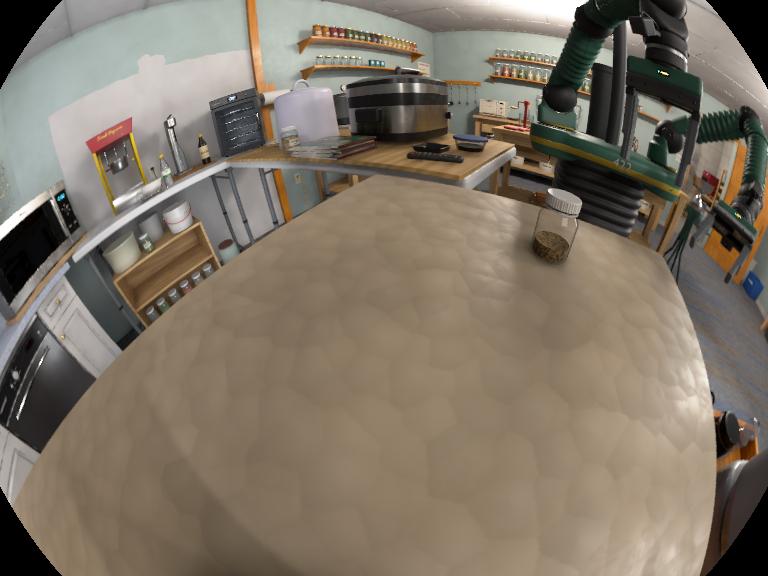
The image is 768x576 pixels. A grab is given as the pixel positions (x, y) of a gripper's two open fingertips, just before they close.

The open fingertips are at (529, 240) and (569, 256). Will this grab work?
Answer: Yes

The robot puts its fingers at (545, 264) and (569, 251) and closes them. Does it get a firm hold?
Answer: Yes

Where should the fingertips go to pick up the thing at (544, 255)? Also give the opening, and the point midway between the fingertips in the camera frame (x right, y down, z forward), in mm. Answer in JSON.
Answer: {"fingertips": [[526, 241], [571, 260]], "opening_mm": 77, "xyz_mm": [249, -56, 335]}

